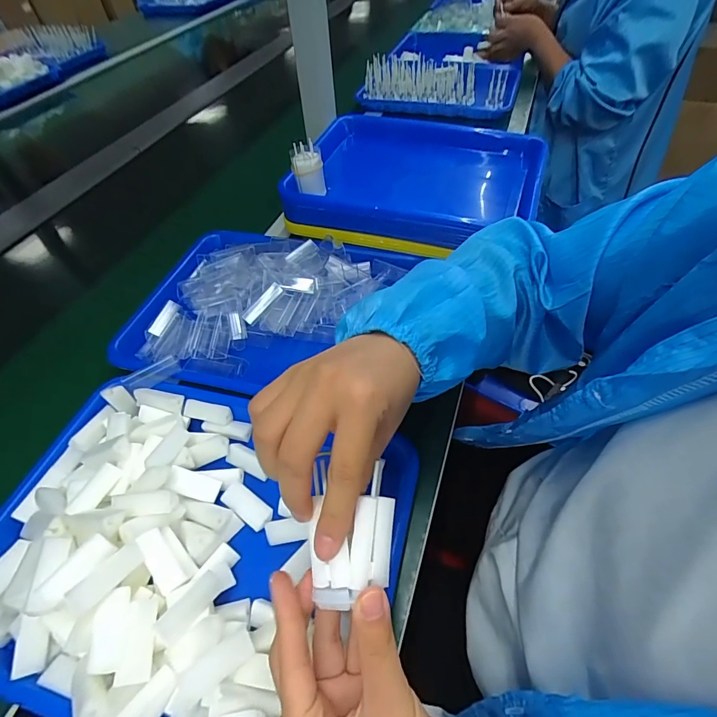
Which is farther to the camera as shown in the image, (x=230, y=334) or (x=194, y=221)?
(x=194, y=221)

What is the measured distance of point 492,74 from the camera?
0.830 metres

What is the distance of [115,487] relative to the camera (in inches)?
13.26

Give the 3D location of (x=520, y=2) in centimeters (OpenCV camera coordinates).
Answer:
(37.7, -82.8, 93.7)

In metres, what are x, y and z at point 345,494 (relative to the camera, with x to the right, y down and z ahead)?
(-0.006, 0.068, 0.202)

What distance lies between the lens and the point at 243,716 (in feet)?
0.788

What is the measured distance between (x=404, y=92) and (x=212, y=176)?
486 millimetres

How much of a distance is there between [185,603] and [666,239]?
0.394 metres

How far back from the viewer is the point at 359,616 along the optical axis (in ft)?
0.649

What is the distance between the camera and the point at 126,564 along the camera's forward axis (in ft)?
0.919

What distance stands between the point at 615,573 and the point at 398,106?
2.820 feet

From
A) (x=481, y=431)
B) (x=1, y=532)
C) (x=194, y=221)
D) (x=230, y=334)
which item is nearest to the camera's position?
(x=1, y=532)

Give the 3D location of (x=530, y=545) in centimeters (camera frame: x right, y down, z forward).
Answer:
(14.8, 16.1, 34.7)

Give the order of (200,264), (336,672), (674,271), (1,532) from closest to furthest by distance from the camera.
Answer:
(336,672)
(674,271)
(1,532)
(200,264)

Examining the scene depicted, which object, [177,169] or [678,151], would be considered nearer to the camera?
[177,169]

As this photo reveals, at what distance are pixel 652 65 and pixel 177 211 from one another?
1.110m

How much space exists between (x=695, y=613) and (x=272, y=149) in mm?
973

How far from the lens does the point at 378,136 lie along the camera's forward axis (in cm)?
62.6

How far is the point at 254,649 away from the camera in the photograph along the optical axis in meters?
0.264

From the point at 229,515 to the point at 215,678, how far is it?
0.360ft

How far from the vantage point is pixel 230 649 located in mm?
258

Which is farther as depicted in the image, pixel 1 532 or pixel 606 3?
pixel 606 3

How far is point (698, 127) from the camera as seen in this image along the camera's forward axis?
4.383 ft
